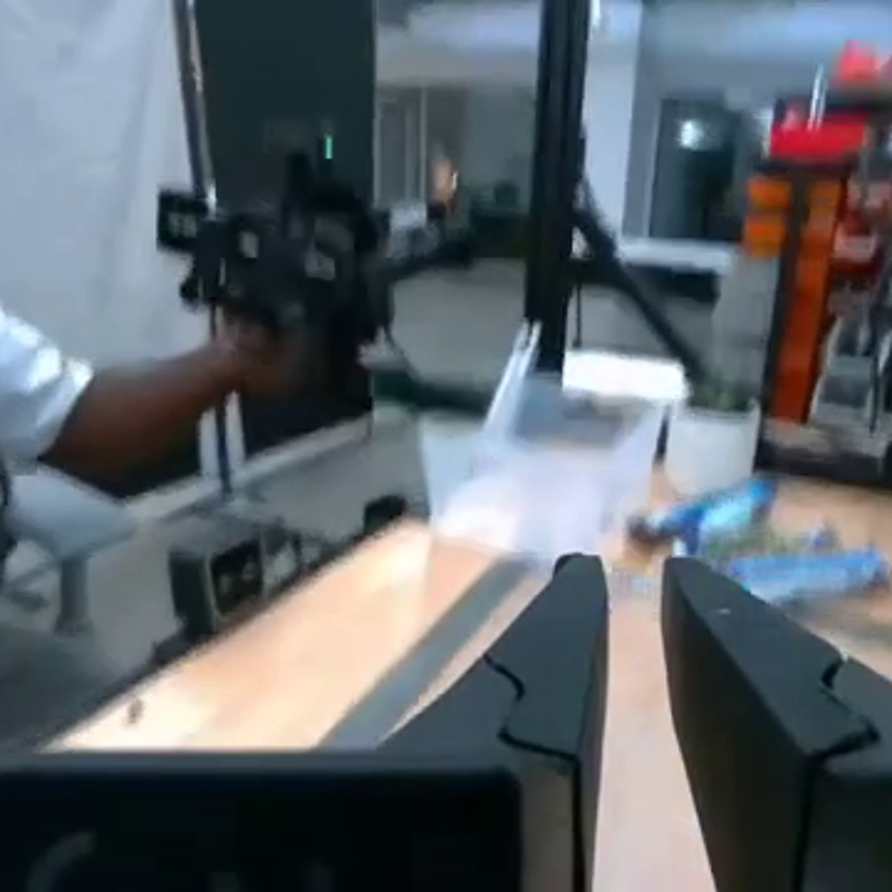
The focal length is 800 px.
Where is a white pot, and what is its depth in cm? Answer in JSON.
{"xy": [709, 449], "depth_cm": 66.5}
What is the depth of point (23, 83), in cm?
193.4
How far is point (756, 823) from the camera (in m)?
0.069
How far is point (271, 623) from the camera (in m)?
0.463
